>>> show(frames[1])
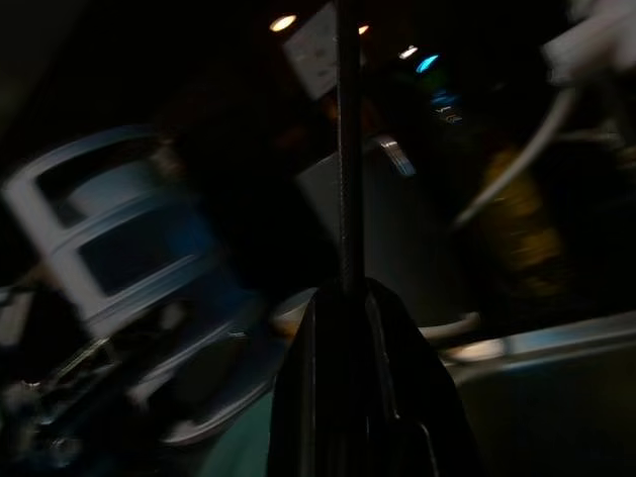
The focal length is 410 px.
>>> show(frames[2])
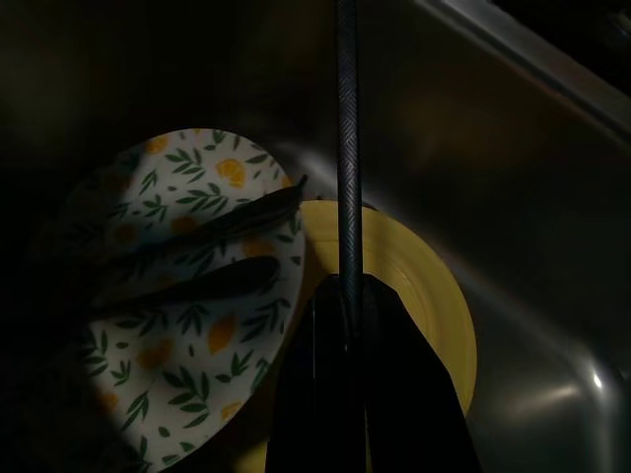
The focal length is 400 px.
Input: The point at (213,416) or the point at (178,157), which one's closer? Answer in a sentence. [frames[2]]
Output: It's the point at (213,416).
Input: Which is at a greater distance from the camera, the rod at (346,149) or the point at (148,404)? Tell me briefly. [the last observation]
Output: The point at (148,404), I'd say.
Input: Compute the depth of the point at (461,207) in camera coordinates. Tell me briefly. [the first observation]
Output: Around 45.4 cm.
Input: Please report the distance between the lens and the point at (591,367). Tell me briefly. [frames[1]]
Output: Looks like 37.2 cm.
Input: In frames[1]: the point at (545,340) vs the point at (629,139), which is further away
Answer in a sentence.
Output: I'd go with the point at (545,340).
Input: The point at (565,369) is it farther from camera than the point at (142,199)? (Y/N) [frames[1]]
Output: N.
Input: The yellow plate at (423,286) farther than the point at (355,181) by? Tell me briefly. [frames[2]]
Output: About 20.0 cm.
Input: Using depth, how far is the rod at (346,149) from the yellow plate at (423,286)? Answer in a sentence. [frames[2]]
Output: I get 22.3 cm.
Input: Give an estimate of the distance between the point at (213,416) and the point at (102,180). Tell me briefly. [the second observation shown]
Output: ~17.1 cm
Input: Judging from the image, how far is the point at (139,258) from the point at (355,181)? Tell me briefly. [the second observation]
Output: Approximately 16.7 cm.
